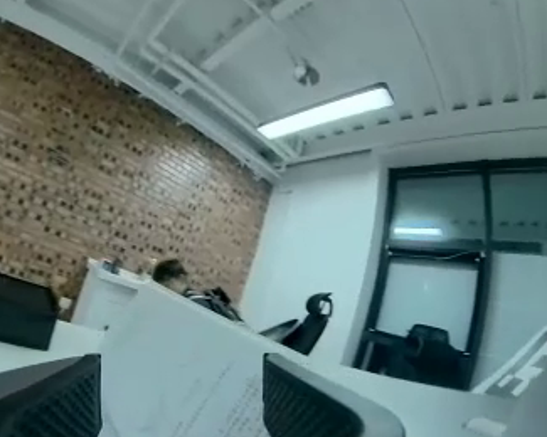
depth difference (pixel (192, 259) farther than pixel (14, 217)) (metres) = 1.2
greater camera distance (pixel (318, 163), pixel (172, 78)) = pixel (318, 163)
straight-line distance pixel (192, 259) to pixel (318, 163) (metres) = 1.8
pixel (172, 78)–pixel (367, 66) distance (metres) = 1.7
